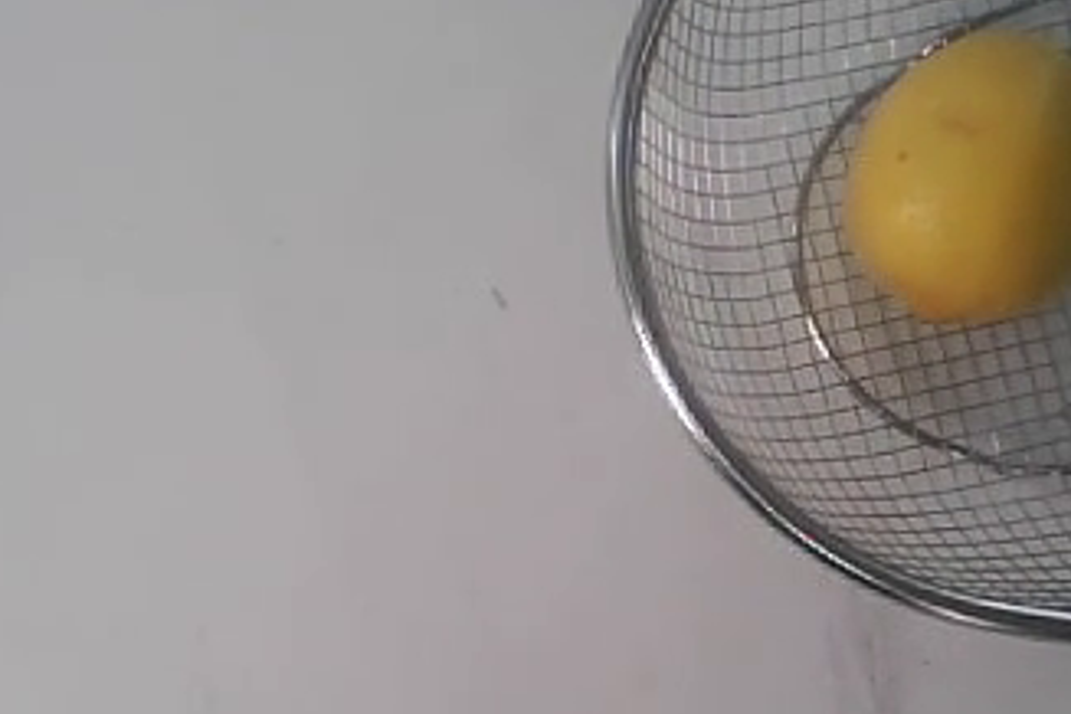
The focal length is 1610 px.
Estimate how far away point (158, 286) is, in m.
0.404
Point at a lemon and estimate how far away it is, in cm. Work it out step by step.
Position in the image: (984, 162)
Edges: (982, 34), (982, 319)
Size in pixels = 319 − 34 = 285 px
True size ≈ 6.1 cm
Distance = focal length × true size / size in pixels = 1610 × 6.1 / 285 = 34.5 cm
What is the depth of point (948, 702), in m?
0.389
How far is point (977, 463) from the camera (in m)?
0.391
